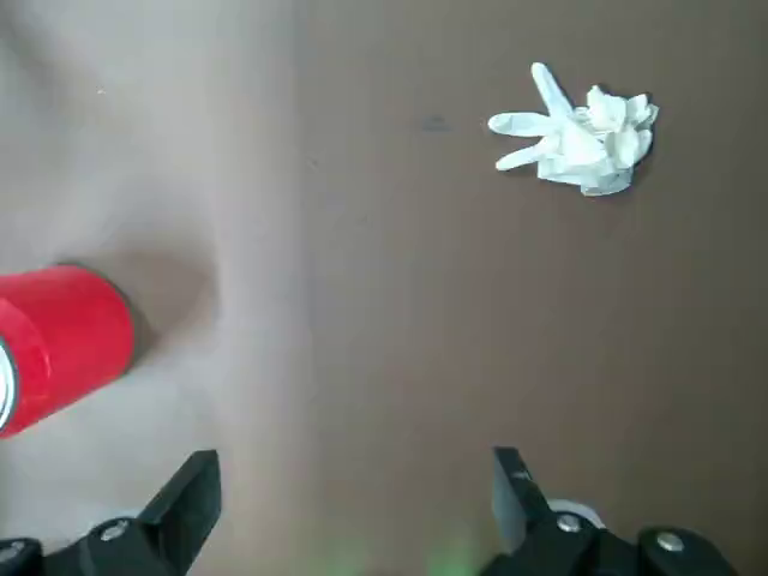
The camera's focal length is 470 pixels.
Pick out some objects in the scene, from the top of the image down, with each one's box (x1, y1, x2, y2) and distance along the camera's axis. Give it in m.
white glove: [488, 62, 659, 196]; 0.572 m
red can: [0, 265, 134, 437]; 0.529 m

